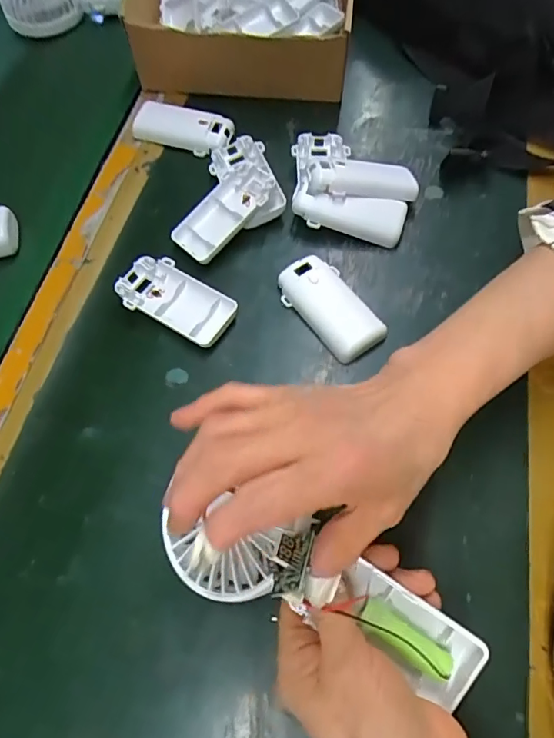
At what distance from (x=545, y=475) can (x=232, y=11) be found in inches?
20.72

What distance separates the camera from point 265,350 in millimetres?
367

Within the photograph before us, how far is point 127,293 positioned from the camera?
379mm

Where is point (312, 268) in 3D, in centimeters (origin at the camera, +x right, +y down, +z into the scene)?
(2.8, -8.0, 38.5)

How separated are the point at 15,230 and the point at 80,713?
1.238ft

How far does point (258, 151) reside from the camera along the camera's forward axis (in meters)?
0.441

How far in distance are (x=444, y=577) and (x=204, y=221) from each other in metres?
0.323

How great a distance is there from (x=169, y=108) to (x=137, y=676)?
1.572 feet

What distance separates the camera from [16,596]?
29.7 centimetres

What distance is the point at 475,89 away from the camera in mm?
441

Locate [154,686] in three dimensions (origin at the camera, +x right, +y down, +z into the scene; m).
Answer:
(-0.071, 0.182, 0.276)

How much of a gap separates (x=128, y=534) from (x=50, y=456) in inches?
3.20

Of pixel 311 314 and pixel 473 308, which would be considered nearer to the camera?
pixel 473 308

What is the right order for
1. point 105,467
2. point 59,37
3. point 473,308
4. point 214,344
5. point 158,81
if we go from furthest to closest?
point 59,37 > point 158,81 > point 214,344 > point 105,467 > point 473,308

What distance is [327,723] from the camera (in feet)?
0.670

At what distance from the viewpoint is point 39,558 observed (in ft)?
1.008

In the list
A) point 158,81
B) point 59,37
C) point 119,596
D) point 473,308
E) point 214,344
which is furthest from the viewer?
point 59,37

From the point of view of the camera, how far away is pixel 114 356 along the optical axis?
1.209 feet

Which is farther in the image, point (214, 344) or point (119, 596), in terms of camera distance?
point (214, 344)

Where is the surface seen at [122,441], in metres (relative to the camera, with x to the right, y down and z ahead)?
(-0.109, 0.051, 0.338)

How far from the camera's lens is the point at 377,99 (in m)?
0.500

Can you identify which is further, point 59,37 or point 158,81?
point 59,37

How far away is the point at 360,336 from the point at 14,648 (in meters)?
0.297
